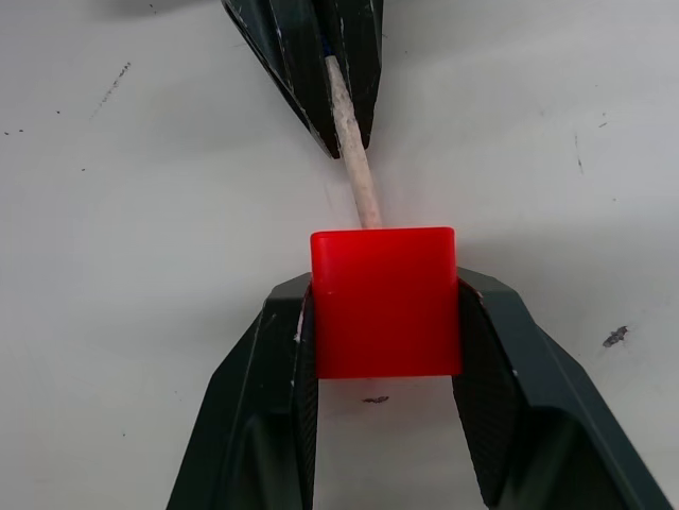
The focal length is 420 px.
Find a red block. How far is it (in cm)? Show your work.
Position in the image: (384, 300)
Edge pixels: (382, 229), (389, 376)
Size in pixels = √((389 − 382)² + (376 − 229)²) = 147 px
Actual size ≈ 2.8 cm
Depth = focal length × actual size ÷ size in pixels = 420 × 2.8 ÷ 147 = 8.0 cm
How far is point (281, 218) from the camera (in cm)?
10.3
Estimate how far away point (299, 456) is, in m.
0.063
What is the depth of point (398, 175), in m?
0.104
